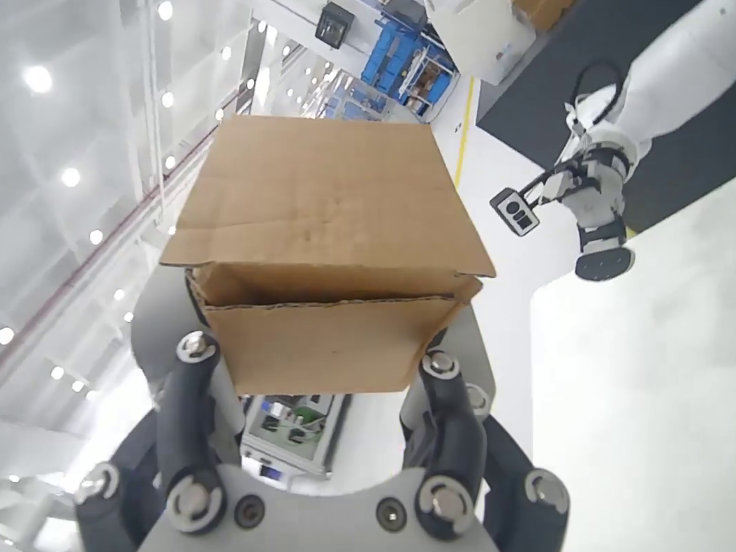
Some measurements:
the carton located at x=318, y=241, width
a) 278mm
b) 86mm
c) 154mm
=> b) 86mm
